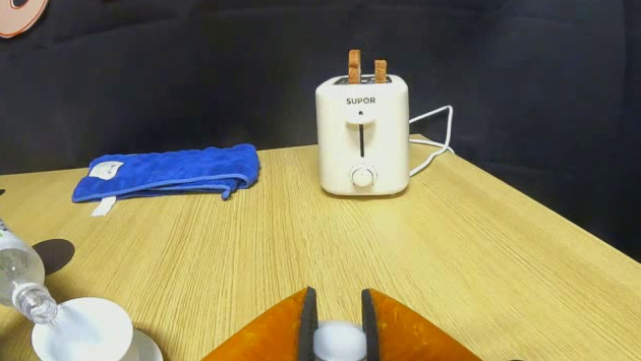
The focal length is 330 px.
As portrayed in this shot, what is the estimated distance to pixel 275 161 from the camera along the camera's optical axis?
660 mm

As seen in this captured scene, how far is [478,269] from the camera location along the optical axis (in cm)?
28.2

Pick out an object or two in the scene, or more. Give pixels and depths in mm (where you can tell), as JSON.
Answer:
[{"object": "table", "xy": [494, 263], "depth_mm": 285}, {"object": "white cup", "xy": [83, 335]}, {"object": "lid", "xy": [339, 343], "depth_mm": 117}]

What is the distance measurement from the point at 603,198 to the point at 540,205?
0.39 meters

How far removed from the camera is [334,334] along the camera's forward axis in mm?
123

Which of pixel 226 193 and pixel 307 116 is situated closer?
pixel 226 193

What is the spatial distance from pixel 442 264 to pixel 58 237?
0.51m

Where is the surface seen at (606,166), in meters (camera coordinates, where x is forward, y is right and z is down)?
(0.519, 0.633, -0.015)

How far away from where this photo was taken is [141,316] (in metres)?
0.24

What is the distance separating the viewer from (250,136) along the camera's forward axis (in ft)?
2.30

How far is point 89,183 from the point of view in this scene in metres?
0.51

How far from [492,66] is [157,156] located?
78.9 centimetres

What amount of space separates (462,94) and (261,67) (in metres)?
0.47

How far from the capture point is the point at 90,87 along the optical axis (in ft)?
1.85

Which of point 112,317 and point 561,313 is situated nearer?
point 112,317

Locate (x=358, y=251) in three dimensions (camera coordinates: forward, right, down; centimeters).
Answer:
(34.6, 4.1, 8.8)

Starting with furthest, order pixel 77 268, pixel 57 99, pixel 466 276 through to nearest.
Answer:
pixel 57 99 → pixel 77 268 → pixel 466 276

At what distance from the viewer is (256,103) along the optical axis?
2.168 ft
